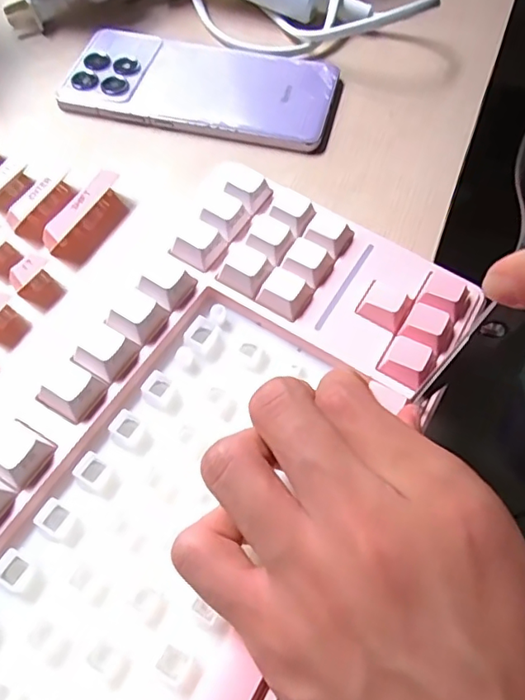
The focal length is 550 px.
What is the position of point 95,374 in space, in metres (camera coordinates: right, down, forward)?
(-0.060, 0.009, 0.197)

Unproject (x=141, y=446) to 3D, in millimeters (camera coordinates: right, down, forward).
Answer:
(-44, 35, 201)

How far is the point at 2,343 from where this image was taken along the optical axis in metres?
0.247

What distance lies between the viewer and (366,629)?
0.448 feet

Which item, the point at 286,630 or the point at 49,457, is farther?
the point at 49,457

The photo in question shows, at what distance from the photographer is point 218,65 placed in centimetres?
32.8

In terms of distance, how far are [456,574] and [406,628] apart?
0.71 inches

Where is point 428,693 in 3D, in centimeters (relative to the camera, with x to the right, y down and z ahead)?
(3.9, 8.2, 13.2)

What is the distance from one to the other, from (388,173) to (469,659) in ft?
0.800

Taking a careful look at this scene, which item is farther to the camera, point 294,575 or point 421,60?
point 421,60

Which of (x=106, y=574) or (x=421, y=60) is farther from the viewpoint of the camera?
(x=421, y=60)

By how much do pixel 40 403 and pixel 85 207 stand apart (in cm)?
11.3

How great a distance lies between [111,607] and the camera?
174 millimetres

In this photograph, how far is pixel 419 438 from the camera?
6.08 inches

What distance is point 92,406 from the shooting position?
19.8 cm

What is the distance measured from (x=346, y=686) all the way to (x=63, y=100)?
32.3cm

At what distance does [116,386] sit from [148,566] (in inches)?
2.52

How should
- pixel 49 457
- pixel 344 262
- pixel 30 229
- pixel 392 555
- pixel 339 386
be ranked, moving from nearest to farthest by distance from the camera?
1. pixel 392 555
2. pixel 339 386
3. pixel 49 457
4. pixel 344 262
5. pixel 30 229

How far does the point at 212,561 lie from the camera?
154mm

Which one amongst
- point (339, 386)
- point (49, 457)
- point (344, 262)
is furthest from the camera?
point (344, 262)

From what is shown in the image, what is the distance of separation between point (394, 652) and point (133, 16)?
15.85 inches

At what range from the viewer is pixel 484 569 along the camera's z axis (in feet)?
0.445

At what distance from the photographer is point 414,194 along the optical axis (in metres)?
0.296
